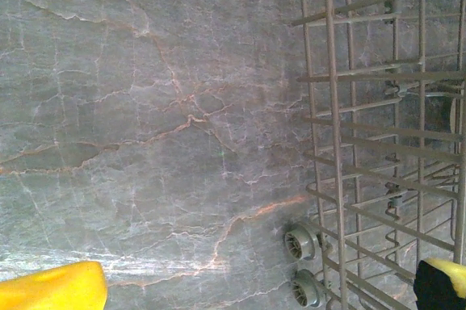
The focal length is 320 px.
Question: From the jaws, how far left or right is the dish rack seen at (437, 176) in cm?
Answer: right 23.1cm

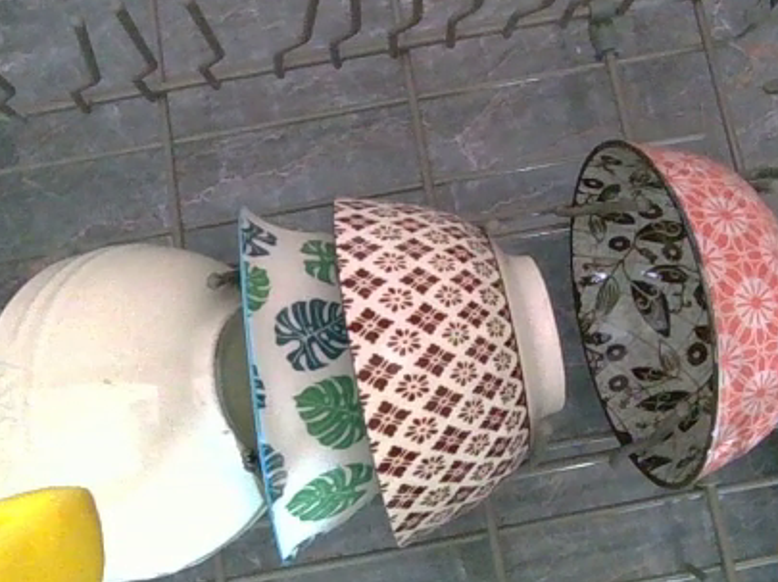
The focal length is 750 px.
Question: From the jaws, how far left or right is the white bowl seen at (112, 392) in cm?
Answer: left 9.5cm

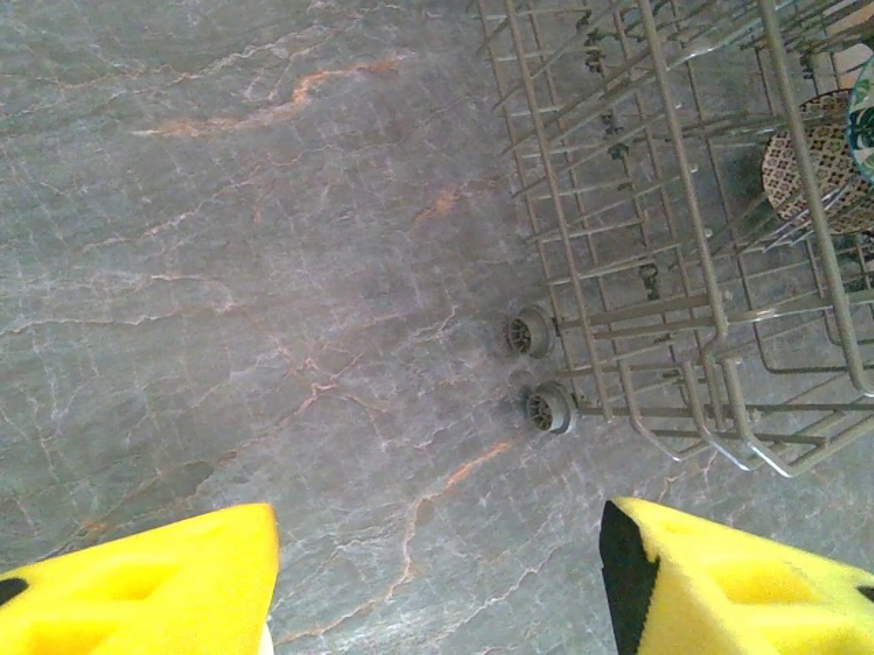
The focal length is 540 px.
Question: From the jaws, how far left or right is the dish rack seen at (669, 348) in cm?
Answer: right 17.5cm

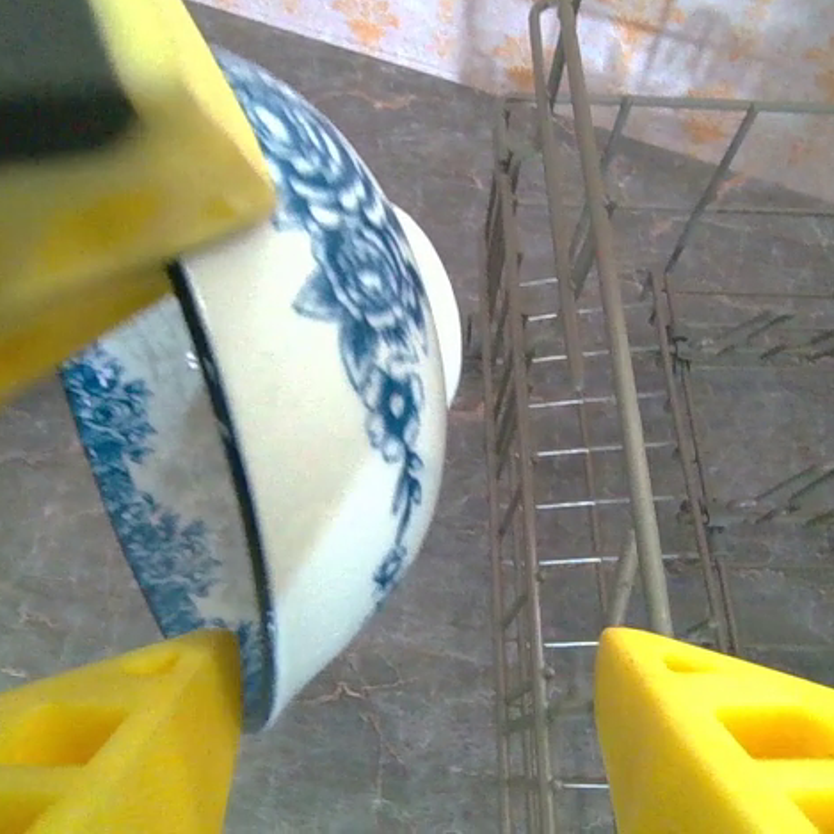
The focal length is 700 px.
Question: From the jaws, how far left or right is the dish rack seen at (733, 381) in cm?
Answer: right 20.1cm

